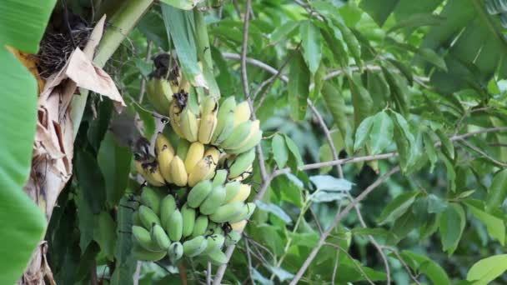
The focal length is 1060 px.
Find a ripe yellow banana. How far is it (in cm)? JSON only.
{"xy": [193, 156], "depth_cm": 267.7}
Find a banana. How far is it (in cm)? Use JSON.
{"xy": [224, 120], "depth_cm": 268.3}
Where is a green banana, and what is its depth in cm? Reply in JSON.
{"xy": [227, 212], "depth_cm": 266.7}
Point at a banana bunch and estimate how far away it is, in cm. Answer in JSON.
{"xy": [191, 221], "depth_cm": 263.3}
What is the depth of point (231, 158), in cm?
277.5
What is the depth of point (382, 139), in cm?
301.0
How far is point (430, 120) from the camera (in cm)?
340.1
